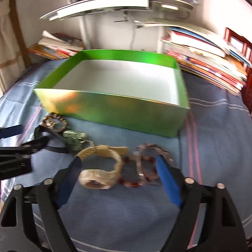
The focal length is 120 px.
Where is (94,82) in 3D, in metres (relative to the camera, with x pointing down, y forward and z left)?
(-0.116, 0.295, 0.084)

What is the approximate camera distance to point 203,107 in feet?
0.79

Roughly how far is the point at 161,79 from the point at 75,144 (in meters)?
0.27

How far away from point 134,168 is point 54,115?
0.20m

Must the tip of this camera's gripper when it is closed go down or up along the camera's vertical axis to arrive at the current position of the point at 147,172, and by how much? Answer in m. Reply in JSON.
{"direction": "down", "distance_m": 0.031}

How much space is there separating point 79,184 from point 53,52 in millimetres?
567

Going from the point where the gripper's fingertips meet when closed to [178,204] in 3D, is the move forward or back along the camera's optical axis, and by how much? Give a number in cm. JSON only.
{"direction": "back", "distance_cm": 6.8}

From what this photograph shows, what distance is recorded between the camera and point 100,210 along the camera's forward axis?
0.421 feet

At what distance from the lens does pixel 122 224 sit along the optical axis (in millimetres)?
116

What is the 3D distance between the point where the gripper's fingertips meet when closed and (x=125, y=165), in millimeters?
47

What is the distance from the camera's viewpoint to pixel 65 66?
25.2 cm

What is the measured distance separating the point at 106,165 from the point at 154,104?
111mm

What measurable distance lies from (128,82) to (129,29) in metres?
0.36

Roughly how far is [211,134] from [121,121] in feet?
0.60

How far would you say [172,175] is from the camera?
8.0cm

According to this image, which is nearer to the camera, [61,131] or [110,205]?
[110,205]

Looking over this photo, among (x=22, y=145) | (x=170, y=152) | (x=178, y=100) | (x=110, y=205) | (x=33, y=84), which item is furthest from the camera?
(x=33, y=84)

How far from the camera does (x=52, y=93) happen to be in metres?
0.18

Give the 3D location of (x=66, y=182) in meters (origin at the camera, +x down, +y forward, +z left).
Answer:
(0.041, 0.072, 0.042)

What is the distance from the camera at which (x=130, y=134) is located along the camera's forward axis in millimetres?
203

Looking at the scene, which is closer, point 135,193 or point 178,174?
point 178,174

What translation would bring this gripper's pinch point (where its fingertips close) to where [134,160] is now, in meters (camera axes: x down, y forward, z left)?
(0.015, 0.046, -0.019)

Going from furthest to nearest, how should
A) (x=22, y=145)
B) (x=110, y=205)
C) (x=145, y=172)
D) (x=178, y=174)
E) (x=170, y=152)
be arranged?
(x=170, y=152), (x=145, y=172), (x=110, y=205), (x=22, y=145), (x=178, y=174)

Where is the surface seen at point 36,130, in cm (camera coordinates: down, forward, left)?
(0.9, 17.1, 16.0)

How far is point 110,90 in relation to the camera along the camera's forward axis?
273 mm

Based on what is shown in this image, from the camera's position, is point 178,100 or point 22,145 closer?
point 22,145

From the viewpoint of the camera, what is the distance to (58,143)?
0.19 m
